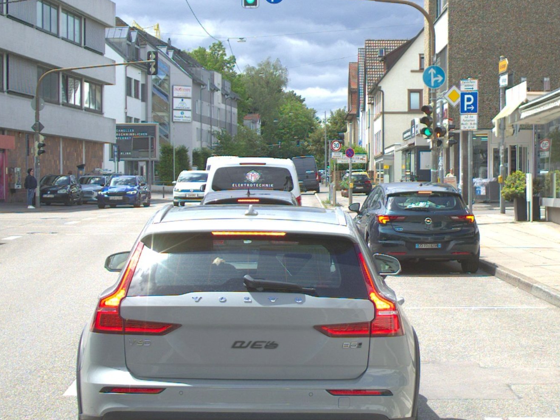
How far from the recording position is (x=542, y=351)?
1400cm

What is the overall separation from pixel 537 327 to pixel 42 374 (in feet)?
20.1

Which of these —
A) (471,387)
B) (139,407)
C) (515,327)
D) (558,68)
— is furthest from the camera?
(558,68)

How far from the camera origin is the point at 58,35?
246 feet

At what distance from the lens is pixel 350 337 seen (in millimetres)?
7252

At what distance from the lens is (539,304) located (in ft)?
60.9

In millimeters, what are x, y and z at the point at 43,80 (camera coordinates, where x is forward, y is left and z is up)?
(73690, 11965, 6491)

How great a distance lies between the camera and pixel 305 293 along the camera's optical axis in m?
8.95

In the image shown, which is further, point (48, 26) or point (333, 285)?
point (48, 26)

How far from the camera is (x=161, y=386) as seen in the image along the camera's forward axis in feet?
23.7

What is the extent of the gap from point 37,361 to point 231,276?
4291 millimetres

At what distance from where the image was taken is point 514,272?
22171mm

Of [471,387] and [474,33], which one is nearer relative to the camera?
[471,387]

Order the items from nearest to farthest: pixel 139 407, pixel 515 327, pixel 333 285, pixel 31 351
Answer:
pixel 139 407, pixel 333 285, pixel 31 351, pixel 515 327

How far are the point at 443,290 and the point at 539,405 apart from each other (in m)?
9.74

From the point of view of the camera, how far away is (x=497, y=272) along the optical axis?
23616mm

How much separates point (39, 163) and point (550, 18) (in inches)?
1169

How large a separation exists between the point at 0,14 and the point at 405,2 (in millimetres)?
32083

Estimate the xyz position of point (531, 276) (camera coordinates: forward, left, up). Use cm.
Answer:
(2141, -372, -98)

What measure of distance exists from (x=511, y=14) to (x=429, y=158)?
17774 millimetres

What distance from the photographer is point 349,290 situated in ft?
23.8

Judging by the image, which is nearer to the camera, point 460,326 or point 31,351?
point 31,351

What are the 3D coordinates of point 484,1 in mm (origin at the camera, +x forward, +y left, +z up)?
(54523, -7685, 7794)
